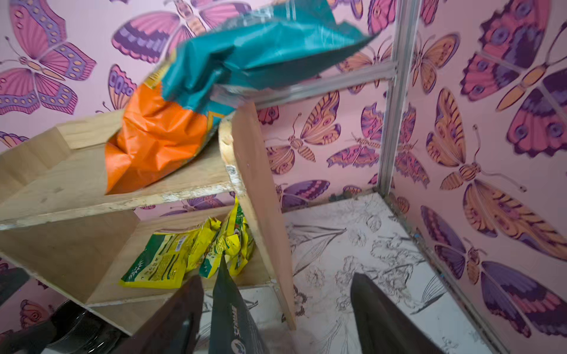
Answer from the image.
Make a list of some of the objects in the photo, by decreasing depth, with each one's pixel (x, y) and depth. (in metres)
wooden shelf: [128, 317], 0.472 m
wooden shelf: [108, 291], 0.396 m
yellow green packet: [162, 263], 0.387 m
yellow green packet: [209, 229], 0.376 m
yellow green packet: [238, 263], 0.369 m
yellow green packet: [227, 241], 0.319 m
wooden shelf: [75, 187], 0.289 m
dark green packet: [234, 330], 0.221 m
teal and orange bag: [171, 116], 0.197 m

